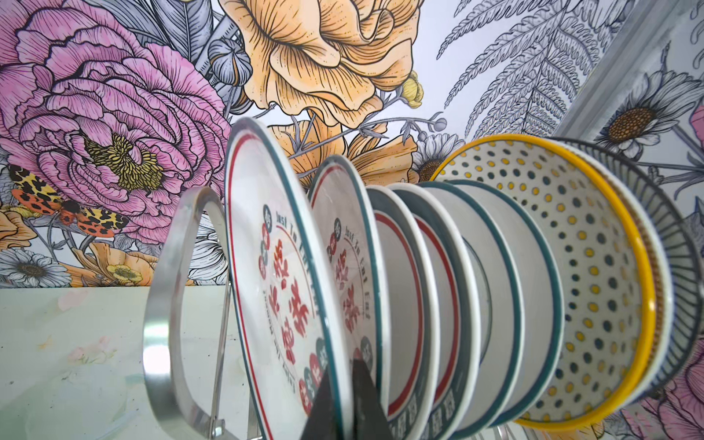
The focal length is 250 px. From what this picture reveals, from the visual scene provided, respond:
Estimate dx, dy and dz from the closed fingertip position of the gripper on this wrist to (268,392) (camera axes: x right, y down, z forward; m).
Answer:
(-0.056, 0.062, 0.093)

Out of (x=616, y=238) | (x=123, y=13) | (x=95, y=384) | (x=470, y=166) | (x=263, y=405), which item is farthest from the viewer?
(x=95, y=384)

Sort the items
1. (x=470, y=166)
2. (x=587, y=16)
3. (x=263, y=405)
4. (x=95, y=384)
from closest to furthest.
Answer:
(x=263, y=405)
(x=470, y=166)
(x=587, y=16)
(x=95, y=384)

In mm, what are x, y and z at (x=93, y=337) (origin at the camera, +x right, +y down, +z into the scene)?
(-503, 193, 492)

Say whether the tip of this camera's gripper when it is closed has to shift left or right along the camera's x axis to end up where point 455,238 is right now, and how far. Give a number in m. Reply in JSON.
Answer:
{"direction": "right", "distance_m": 0.063}

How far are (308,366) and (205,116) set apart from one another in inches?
14.42

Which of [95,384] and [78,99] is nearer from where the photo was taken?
[78,99]

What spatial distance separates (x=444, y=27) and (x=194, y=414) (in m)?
0.439

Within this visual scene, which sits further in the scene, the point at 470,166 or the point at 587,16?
the point at 587,16

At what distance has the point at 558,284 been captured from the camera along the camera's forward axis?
148 millimetres

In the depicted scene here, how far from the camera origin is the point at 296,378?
0.152 meters

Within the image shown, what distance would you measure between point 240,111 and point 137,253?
1.248 feet

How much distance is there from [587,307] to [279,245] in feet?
0.624

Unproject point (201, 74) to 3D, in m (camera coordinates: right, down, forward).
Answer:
(-0.188, -0.195, 0.324)

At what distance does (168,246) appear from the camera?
0.461 feet

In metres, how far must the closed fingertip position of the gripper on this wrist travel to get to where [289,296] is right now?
0.067

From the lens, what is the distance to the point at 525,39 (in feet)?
1.096

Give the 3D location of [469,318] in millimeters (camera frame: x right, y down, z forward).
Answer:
(64, 41, 126)

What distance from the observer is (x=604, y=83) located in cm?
36.1

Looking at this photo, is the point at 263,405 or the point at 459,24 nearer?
the point at 263,405

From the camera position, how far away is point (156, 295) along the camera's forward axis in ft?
0.405

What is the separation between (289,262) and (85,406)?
1.824 feet

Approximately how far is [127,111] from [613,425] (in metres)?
0.833

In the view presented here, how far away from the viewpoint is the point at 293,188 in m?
0.082

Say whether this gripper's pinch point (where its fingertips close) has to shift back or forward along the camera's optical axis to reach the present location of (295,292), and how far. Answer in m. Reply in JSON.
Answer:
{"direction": "forward", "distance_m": 0.046}

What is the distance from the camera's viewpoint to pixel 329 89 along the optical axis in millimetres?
350

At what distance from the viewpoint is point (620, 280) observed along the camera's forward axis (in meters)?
0.133
